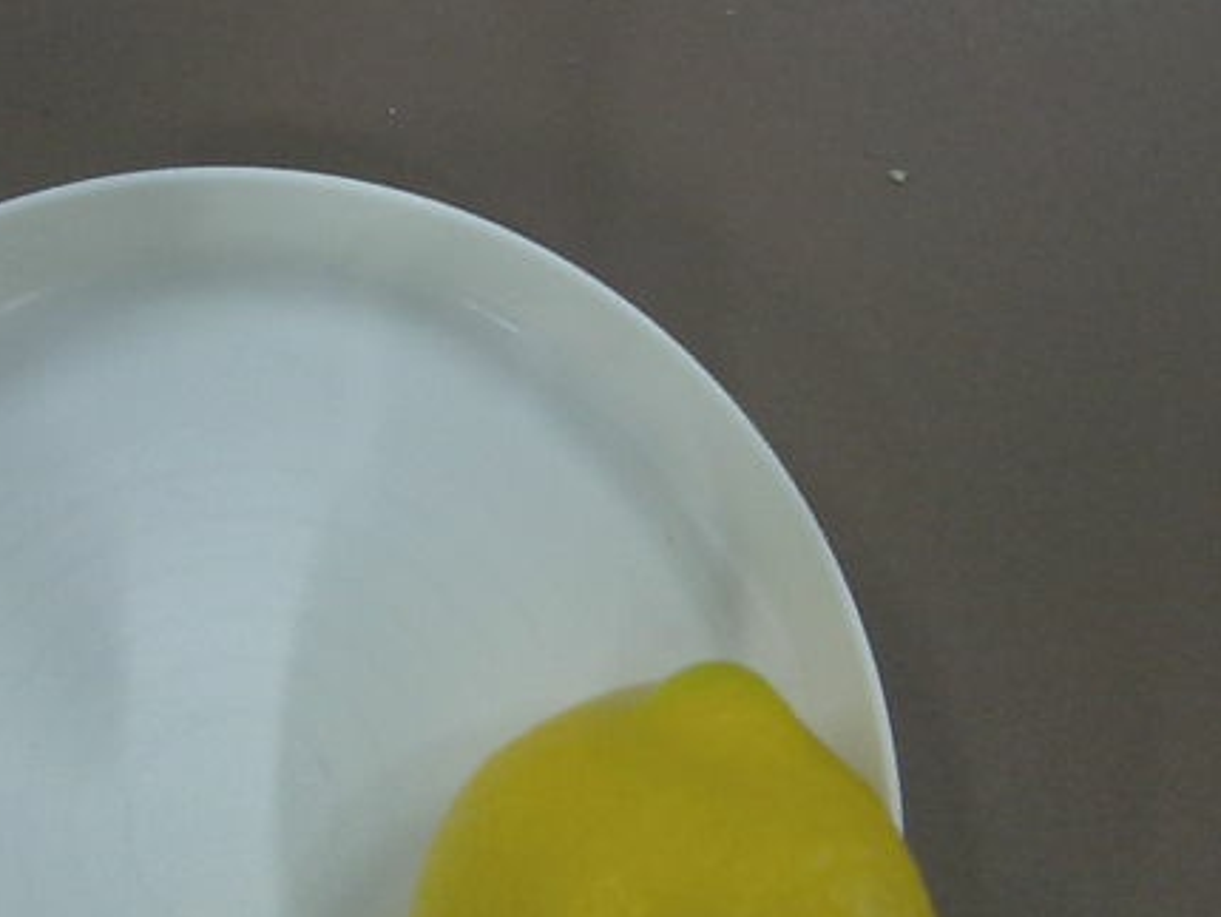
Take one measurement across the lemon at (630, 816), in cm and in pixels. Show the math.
True size ≈ 5.9 cm
Opposite edges: (450, 816), (890, 816)
Apparent size = 890 − 450 = 440 px
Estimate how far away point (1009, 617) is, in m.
0.198
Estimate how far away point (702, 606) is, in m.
0.192
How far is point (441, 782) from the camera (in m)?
0.189
